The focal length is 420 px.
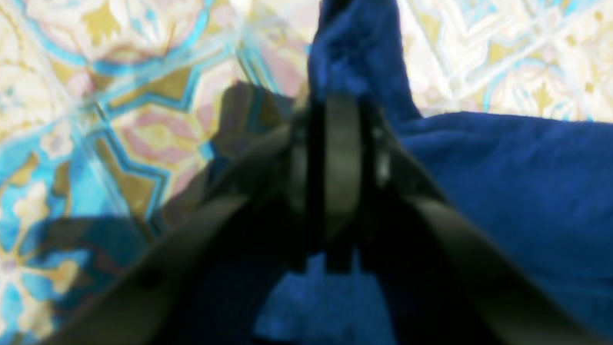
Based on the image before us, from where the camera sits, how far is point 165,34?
0.656 feet

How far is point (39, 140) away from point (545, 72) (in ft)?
0.912

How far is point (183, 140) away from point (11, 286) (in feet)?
0.294

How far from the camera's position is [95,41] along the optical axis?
0.633ft

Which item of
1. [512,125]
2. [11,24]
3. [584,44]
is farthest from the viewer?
[584,44]

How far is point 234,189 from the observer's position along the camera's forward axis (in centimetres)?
8.8

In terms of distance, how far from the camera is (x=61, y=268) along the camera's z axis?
0.604 feet

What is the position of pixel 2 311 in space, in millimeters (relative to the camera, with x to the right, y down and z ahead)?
(-121, 55, 178)

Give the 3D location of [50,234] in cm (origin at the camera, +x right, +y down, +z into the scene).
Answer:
(-10.7, 2.6, 18.4)

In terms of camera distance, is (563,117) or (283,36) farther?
(563,117)

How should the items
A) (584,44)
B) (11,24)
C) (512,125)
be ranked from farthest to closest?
1. (584,44)
2. (512,125)
3. (11,24)

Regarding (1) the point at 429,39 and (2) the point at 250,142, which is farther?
(1) the point at 429,39

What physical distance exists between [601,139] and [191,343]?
0.265 metres

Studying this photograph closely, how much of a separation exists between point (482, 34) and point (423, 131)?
0.274 feet

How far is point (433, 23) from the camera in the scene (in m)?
0.235

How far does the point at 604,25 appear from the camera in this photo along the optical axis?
26.7 centimetres

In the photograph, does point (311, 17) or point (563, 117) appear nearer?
point (311, 17)

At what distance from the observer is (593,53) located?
0.262 meters

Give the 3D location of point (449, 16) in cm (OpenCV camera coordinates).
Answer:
(8.5, -9.3, 23.8)

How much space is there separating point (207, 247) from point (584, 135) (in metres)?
0.249

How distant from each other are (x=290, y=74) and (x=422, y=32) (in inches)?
3.30

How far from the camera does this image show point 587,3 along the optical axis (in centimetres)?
26.5

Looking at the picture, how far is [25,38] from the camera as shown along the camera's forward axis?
0.612 ft
